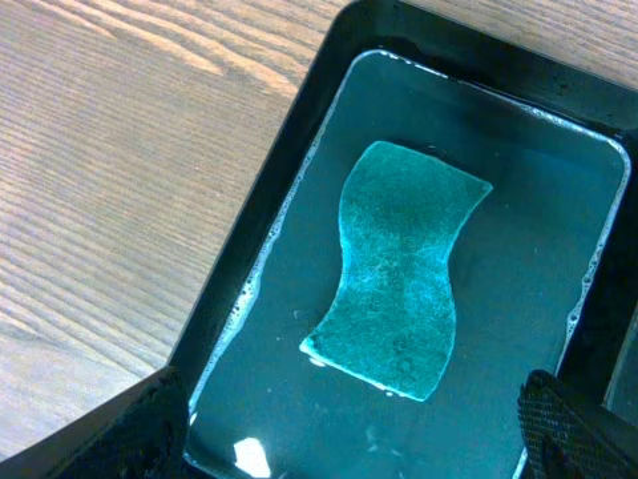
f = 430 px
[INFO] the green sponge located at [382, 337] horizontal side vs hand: right
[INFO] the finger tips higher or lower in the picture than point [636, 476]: higher
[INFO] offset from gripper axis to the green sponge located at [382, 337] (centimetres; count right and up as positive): +1, -6
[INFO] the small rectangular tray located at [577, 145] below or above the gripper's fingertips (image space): above
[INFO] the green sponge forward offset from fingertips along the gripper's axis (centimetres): 9
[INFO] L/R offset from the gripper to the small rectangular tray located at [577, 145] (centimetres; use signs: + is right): +12
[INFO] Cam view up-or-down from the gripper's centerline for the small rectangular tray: up
